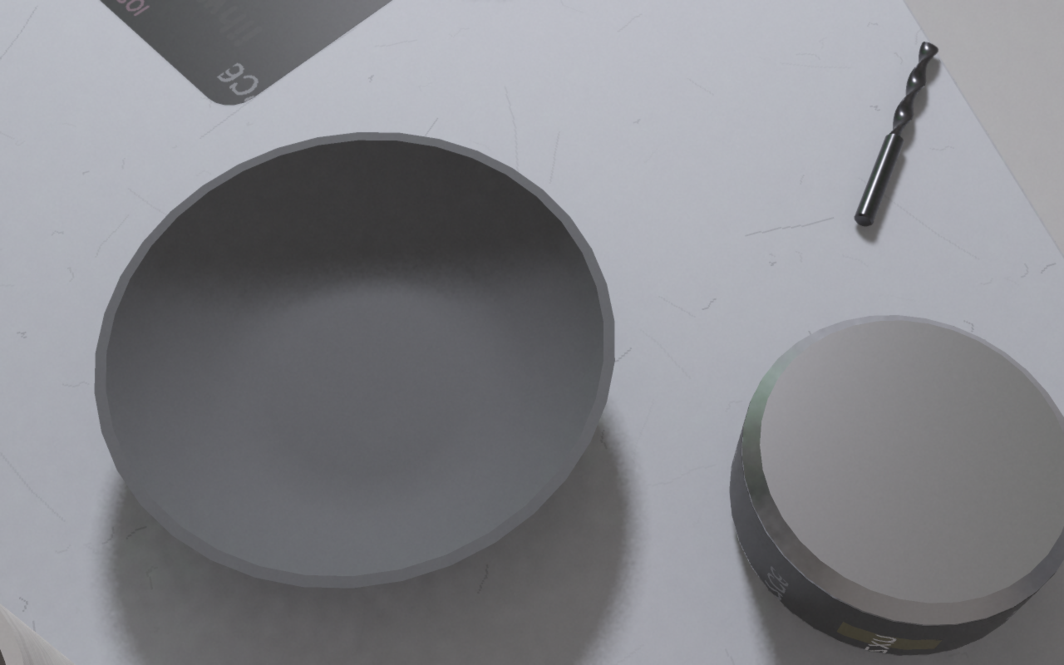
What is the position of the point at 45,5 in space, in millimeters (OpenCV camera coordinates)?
(-171, -115, 445)

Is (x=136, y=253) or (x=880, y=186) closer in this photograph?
(x=136, y=253)

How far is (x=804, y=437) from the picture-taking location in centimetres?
32.0

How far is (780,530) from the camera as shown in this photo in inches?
12.20

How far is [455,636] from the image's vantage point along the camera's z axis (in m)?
0.332

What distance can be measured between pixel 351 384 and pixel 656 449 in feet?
0.292

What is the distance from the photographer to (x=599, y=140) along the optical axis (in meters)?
0.412

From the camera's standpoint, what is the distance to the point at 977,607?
0.299 meters

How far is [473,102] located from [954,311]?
6.56 inches

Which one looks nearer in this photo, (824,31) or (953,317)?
(953,317)

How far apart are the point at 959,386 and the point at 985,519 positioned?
3.7cm

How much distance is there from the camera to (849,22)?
435mm

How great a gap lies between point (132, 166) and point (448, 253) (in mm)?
112

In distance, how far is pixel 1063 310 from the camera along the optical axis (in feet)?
1.238

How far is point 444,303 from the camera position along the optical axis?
37.7 cm

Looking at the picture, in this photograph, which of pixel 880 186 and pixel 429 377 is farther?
pixel 880 186

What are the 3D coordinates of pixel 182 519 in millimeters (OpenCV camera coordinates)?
(-88, 47, 319)
